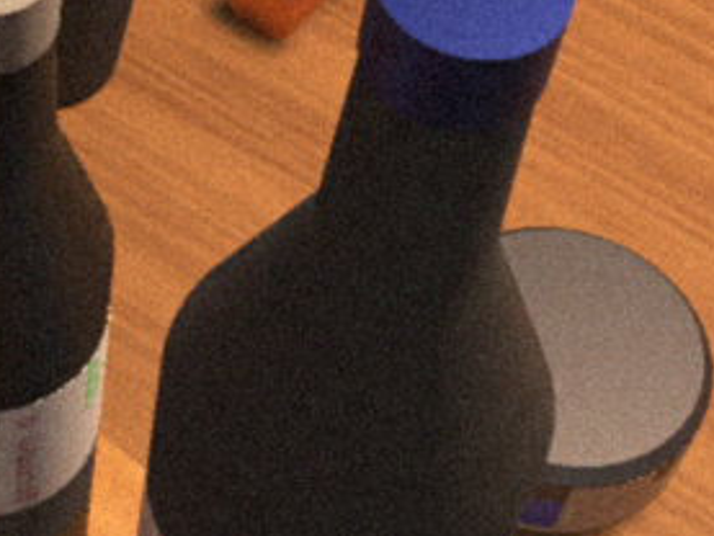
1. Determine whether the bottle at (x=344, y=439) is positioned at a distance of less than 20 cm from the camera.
Nope
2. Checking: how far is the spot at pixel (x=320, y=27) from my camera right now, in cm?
72.6 cm
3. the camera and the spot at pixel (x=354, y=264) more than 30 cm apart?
Yep
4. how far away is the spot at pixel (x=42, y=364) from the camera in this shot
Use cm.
48.8 cm
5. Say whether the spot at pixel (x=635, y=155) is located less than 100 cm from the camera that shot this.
Yep
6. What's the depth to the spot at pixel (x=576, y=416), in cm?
61.5 cm
